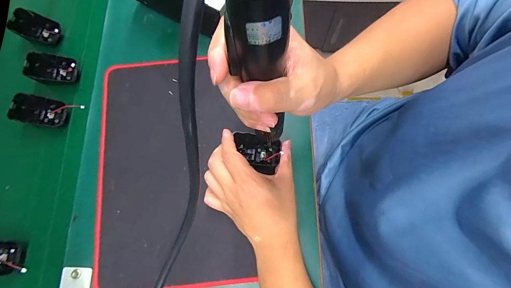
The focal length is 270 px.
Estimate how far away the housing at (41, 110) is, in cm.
41.3
